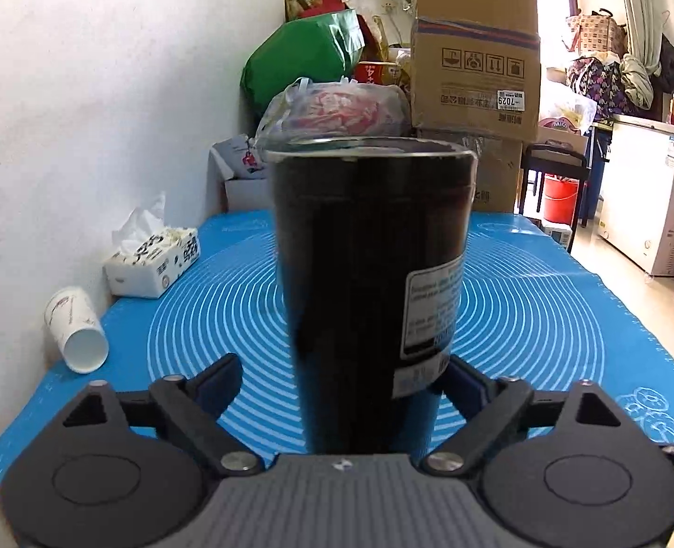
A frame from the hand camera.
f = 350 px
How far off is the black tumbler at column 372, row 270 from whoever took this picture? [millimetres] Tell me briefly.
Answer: Maybe 84 mm.
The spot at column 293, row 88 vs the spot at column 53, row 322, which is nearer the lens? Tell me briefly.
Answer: Pretty sure it's the spot at column 53, row 322.
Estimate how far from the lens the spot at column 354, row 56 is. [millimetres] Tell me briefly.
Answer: 933 mm, roughly.
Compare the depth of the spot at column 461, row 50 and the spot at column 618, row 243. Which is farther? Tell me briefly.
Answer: The spot at column 618, row 243 is further.
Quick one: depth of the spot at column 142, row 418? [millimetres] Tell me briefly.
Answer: Its depth is about 83 mm.
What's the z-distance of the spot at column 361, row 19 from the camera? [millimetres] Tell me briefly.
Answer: Estimated at 1050 mm.
